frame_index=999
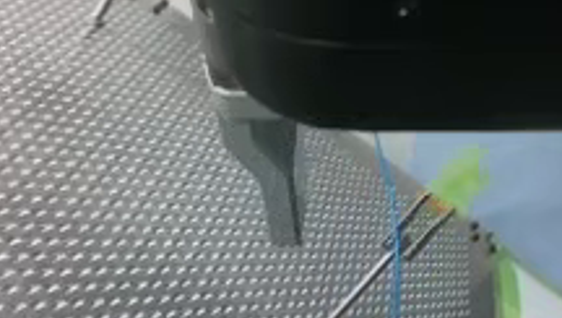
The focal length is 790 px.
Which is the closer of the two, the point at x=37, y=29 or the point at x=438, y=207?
the point at x=37, y=29
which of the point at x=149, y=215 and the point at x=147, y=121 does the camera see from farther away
the point at x=147, y=121
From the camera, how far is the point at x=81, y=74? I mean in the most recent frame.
about 31.1 inches
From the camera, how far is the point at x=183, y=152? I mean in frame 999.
about 31.1 inches
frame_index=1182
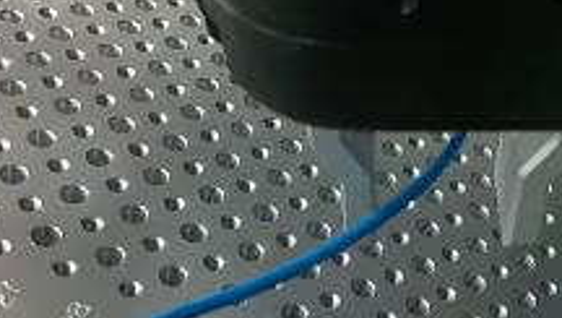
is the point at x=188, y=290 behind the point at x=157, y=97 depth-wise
no
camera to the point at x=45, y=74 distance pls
about 12.2 inches
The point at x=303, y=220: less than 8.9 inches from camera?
no
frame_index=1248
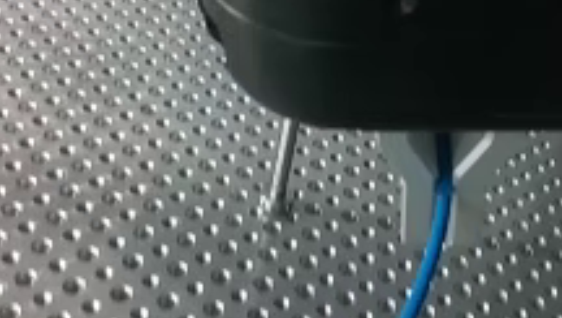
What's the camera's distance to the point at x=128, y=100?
about 18.6 inches
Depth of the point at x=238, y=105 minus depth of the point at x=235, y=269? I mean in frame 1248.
about 4.3 inches
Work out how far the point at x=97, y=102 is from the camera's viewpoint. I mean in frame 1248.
about 18.4 inches
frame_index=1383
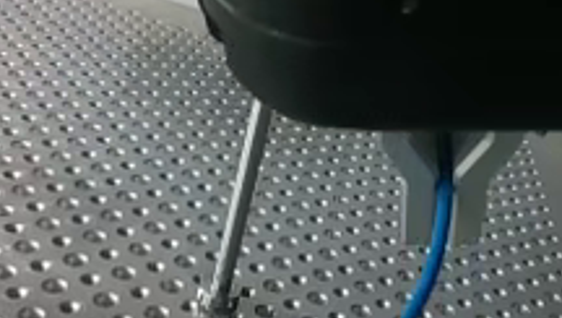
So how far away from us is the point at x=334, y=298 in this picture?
about 13.9 inches
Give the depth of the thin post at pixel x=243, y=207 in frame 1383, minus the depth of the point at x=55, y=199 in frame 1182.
1.8 inches
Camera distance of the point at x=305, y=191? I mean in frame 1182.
about 11.6 inches
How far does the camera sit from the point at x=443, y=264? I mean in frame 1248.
about 15.9 inches
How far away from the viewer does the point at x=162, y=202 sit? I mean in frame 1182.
about 10.8 inches
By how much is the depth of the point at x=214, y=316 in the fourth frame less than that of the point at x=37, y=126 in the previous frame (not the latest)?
4.7 inches
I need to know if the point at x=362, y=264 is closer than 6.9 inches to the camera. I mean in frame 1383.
no
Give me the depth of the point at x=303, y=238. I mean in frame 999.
about 31.3 inches
